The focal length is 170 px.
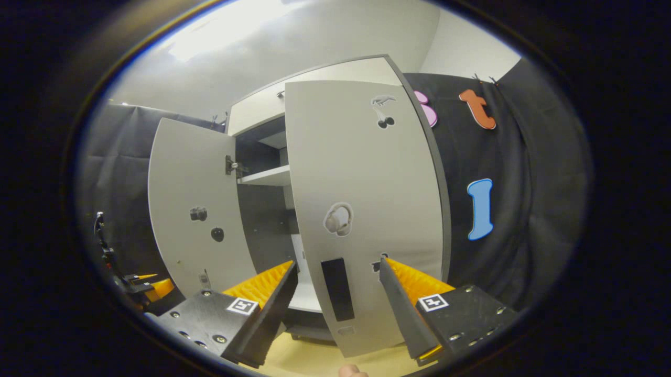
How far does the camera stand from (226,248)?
0.340 metres

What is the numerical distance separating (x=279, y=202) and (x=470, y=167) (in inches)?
32.88

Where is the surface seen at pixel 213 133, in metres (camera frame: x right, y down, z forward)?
(-0.328, -0.178, 0.334)

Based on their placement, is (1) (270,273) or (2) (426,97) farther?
(2) (426,97)

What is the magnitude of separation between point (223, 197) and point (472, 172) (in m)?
0.913

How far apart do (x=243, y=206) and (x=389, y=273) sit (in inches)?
18.20

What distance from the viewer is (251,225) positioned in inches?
18.66

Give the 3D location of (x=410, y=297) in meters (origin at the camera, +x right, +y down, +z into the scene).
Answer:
(0.047, 0.076, 0.080)

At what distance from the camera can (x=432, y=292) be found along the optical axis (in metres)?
0.077

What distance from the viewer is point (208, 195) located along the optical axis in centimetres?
32.0

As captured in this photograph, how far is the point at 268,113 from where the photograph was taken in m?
0.387

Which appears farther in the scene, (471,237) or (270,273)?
(471,237)

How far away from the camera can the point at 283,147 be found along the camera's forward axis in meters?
0.681

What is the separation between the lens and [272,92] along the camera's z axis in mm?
389

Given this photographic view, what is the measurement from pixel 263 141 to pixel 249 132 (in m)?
0.122

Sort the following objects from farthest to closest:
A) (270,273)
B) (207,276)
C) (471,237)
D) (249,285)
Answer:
(471,237), (207,276), (270,273), (249,285)

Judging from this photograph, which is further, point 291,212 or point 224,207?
point 291,212

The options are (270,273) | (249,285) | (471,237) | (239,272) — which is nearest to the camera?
(249,285)

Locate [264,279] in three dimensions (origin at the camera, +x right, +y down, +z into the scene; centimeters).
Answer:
(-5.6, 7.7, 10.6)

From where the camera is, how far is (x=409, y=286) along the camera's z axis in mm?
94

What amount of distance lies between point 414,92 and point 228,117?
794 mm

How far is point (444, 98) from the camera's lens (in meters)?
0.564

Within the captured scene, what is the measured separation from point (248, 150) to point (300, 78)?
0.310 m
